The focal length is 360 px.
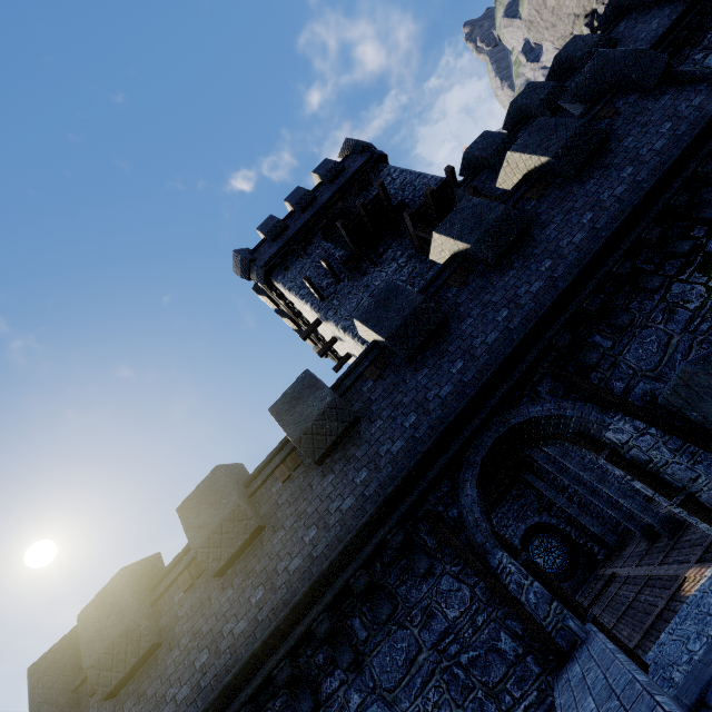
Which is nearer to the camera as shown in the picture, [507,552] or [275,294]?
[507,552]

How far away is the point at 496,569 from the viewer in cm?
584

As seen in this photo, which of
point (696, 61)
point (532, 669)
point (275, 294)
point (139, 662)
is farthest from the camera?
point (275, 294)

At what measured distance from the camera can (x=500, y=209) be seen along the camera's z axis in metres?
8.39

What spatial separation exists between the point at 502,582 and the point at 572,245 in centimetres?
681

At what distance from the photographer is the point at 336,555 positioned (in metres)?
6.60

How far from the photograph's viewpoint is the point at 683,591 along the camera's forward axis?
269 inches

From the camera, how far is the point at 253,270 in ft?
68.4

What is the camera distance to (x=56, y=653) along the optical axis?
7895 mm

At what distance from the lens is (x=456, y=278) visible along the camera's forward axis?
8508 mm

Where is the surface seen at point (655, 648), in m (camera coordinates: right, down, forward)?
(5.08, 4.95, 6.03)

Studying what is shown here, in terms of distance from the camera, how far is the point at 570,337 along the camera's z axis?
6.95 metres

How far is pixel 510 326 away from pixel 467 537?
13.7 ft

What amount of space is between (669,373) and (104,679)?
1208 cm

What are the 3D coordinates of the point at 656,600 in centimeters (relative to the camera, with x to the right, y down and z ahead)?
(658, 534, 779)

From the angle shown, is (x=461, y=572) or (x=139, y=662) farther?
(x=139, y=662)

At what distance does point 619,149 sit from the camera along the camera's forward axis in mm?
8469

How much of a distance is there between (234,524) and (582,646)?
6162mm

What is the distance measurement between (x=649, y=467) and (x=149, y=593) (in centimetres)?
1039

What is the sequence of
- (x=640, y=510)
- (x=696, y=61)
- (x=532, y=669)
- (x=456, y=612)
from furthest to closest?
1. (x=696, y=61)
2. (x=640, y=510)
3. (x=456, y=612)
4. (x=532, y=669)

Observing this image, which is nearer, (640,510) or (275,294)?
(640,510)

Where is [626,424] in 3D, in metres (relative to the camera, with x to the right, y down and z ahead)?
(4.58, 1.16, 6.02)

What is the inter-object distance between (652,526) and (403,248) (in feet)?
47.2
